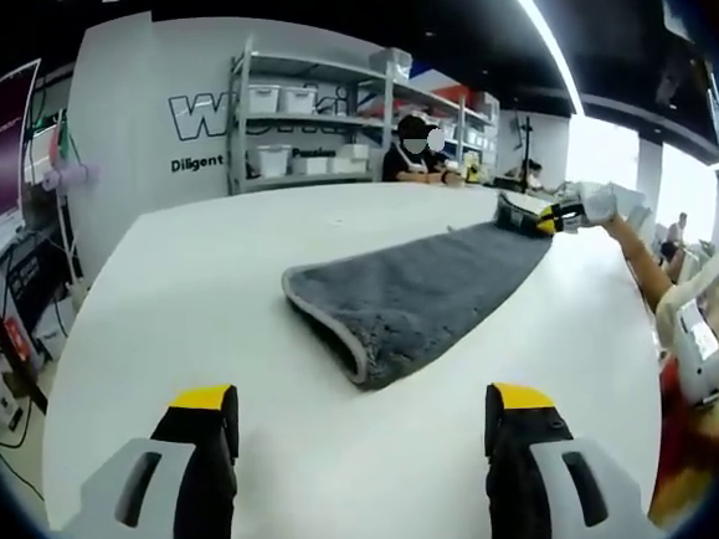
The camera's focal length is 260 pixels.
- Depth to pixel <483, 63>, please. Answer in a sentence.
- Pixel <483, 63> has a depth from the camera of 2.86 m.
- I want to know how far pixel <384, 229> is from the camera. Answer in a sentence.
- The z-distance from the camera to pixel <384, 229> is 0.49 m.
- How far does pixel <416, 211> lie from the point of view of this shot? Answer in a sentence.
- From where the picture was taken, pixel <416, 211> is about 0.66 m away.
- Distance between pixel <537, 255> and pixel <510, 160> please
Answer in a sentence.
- distance from pixel <537, 255> to pixel <510, 160> is roughly 5.53 m
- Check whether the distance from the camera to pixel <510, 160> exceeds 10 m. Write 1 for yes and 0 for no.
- 0
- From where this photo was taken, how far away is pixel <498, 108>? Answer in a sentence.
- The distance between the lens and pixel <498, 108> is 4.08 m.
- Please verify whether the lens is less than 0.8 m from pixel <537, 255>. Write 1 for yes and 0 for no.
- 1
